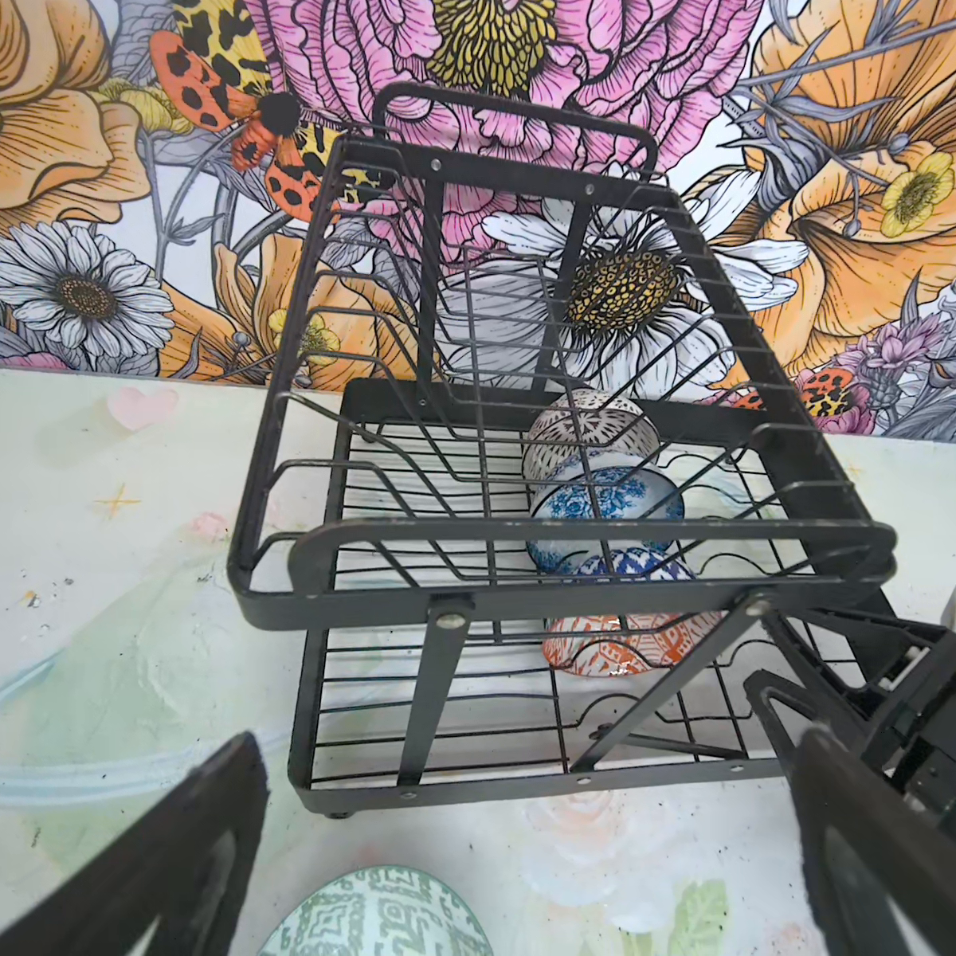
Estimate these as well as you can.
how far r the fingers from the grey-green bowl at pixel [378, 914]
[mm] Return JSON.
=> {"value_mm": 235}
